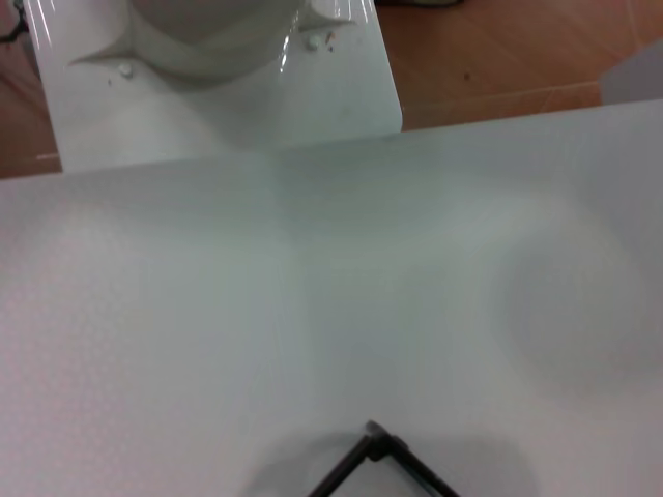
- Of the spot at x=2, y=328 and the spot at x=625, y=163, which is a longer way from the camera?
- the spot at x=625, y=163
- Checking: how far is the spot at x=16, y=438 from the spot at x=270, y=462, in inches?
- 3.4 in
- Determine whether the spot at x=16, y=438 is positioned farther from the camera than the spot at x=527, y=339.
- no
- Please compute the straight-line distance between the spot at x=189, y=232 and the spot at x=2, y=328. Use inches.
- 2.7 in
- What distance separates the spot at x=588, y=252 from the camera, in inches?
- 10.4 in
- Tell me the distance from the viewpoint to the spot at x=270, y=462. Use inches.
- 9.2 in
